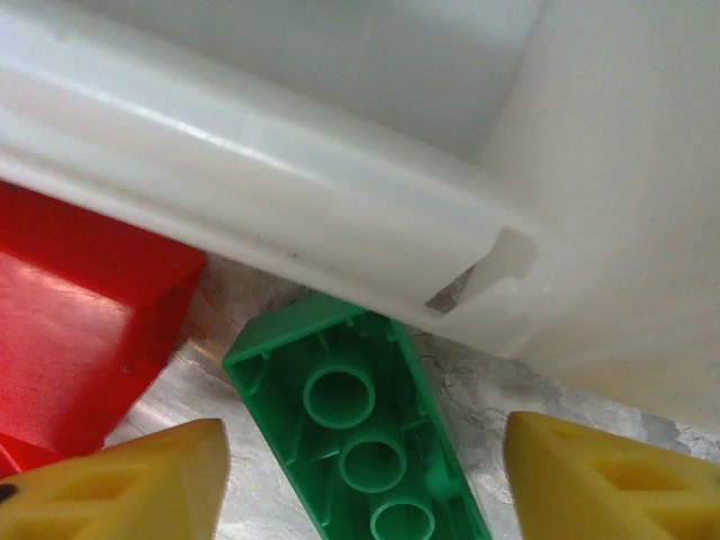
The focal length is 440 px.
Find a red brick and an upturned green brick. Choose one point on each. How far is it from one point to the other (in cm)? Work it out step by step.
Red brick: pixel (69, 326), depth ~ 6.6 cm
Upturned green brick: pixel (360, 439), depth ~ 8.3 cm
Difference across the image ~ 5.0 cm
Depth difference = 8.3 - 6.6 = 1.7 cm
Straight-line distance = sqrt(difference across the image**2 + depth difference**2) = sqrt(5.0**2 + 1.7**2) = 5.3 cm
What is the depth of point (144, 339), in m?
0.08
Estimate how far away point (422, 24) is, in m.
0.08
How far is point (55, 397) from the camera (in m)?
0.07
